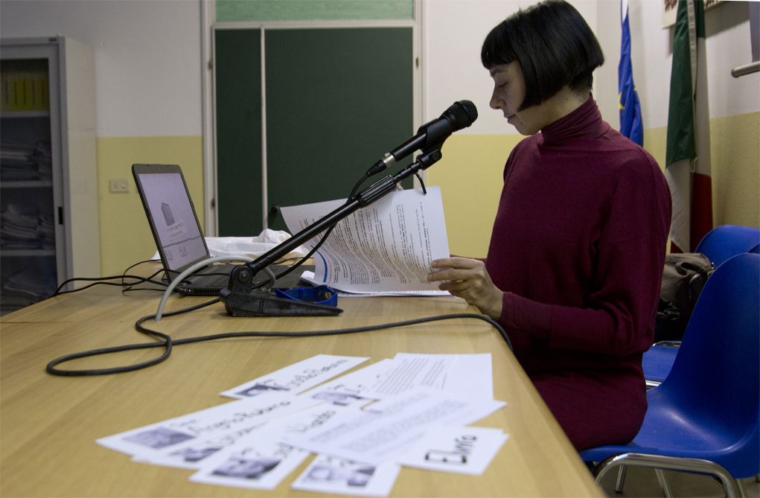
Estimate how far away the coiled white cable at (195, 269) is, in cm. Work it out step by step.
Opposite edges: (155, 320), (250, 258)
True size parallel to the image plane ≈ 19.5 cm
Apparent size = √((250 − 155)² + (320 − 258)²) = 113 px
Focal length ≈ 570 px
Distance from the camera = focal length × true size ÷ apparent size = 570 × 19.5 ÷ 113 = 98.4 cm
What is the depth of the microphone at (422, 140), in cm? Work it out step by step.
Opposite edges: (368, 176), (473, 103)
True size parallel to the image plane ≈ 21.9 cm
Apparent size = √((473 − 368)² + (176 − 103)²) = 128 px
Distance from the camera = focal length × true size ÷ apparent size = 570 × 21.9 ÷ 128 = 97.5 cm
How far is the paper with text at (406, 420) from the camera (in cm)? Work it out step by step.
Opposite edges: (284, 439), (503, 403)
True size parallel to the image plane ≈ 20.8 cm
Apparent size = √((503 − 284)² + (439 − 403)²) = 222 px
Distance from the camera = focal length × true size ÷ apparent size = 570 × 20.8 ÷ 222 = 53.4 cm
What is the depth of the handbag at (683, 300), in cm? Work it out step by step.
Opposite edges: (691, 252), (676, 340)
True size parallel to the image plane ≈ 28.1 cm
Apparent size = √((691 − 676)² + (340 − 252)²) = 89 px
Distance from the camera = focal length × true size ÷ apparent size = 570 × 28.1 ÷ 89 = 180.0 cm
